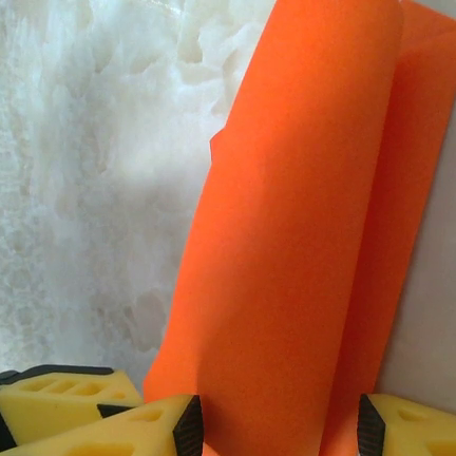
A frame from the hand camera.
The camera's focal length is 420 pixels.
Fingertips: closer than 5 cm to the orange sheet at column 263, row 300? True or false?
true
